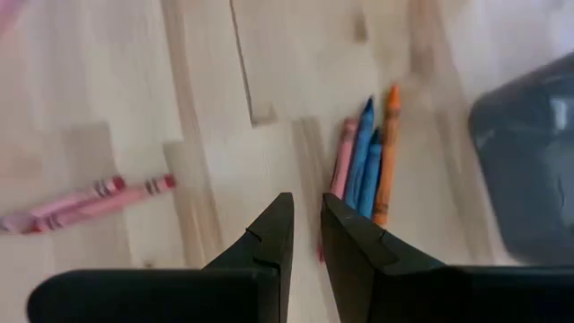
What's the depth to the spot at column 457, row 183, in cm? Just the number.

19.6

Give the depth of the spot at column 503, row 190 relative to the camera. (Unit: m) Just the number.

0.188

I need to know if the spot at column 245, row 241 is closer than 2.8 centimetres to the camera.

no

